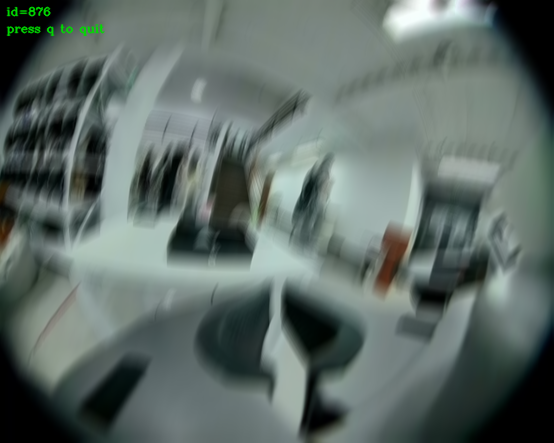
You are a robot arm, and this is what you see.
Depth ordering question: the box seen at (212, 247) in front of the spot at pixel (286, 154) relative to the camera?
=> yes
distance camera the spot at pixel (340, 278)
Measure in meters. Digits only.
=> 2.06
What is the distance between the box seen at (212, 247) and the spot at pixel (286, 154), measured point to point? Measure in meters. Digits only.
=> 4.96
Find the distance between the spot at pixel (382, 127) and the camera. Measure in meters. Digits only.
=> 1.83
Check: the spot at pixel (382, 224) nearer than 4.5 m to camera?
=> yes
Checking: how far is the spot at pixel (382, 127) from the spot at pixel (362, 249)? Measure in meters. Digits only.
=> 2.51
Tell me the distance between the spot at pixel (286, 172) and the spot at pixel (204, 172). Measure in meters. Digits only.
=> 3.13
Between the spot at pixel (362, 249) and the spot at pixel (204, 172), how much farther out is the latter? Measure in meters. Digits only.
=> 2.10
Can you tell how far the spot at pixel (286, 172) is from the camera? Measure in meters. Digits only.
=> 4.90
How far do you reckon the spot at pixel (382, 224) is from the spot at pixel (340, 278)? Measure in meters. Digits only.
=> 1.27
